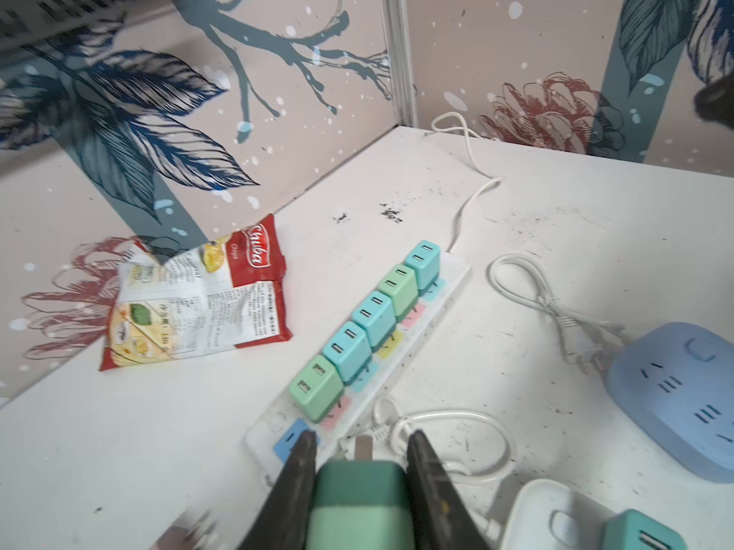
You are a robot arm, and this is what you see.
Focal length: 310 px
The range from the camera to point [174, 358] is 41.5 cm.
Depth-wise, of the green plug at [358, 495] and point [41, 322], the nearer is the green plug at [358, 495].
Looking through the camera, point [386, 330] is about 32.4 cm away.
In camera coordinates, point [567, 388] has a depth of 29.5 cm.
